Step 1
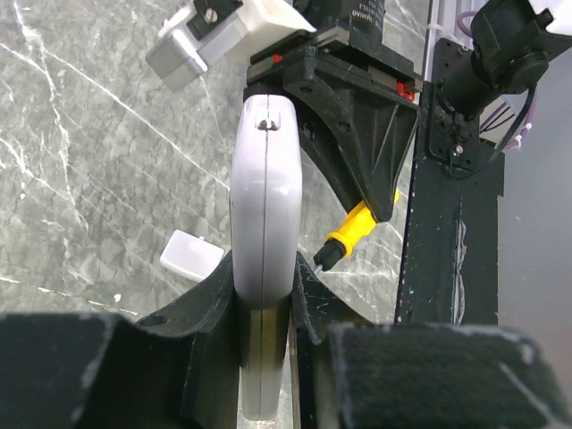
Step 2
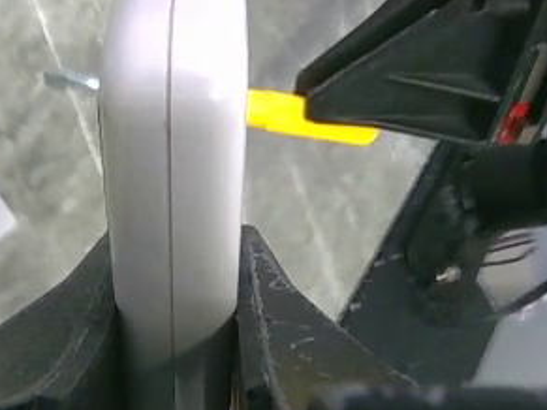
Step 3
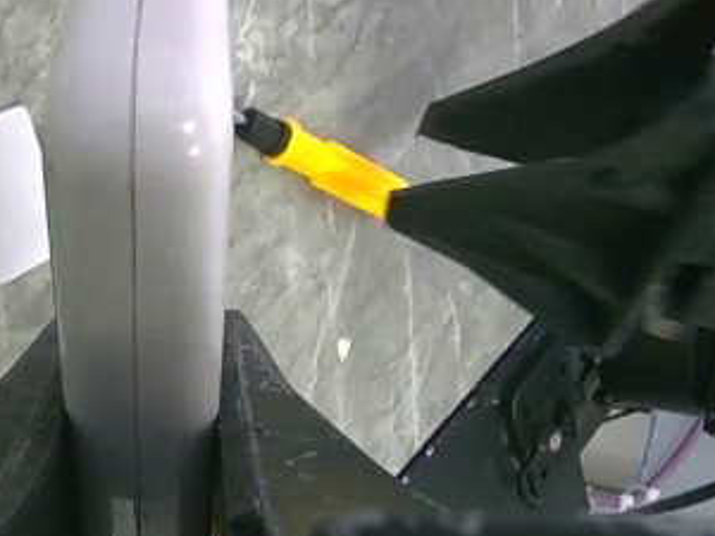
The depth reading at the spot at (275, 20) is 36.3 cm.
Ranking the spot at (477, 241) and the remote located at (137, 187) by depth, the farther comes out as the spot at (477, 241).
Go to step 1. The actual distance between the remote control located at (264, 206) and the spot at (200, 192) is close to 27.4 cm.
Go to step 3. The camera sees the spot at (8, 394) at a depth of 10.0 cm.
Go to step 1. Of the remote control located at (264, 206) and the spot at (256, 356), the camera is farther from the spot at (256, 356).
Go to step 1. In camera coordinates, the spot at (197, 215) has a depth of 33.1 cm.
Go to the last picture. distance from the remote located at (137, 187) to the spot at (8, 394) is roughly 3.6 cm
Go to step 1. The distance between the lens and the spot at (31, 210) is 29.7 cm.
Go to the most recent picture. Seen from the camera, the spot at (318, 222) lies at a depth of 38.8 cm.
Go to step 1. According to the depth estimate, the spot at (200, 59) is 16.3 cm from the camera.
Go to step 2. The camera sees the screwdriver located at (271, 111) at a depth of 30.4 cm.
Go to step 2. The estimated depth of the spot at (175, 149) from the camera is 8.1 cm.
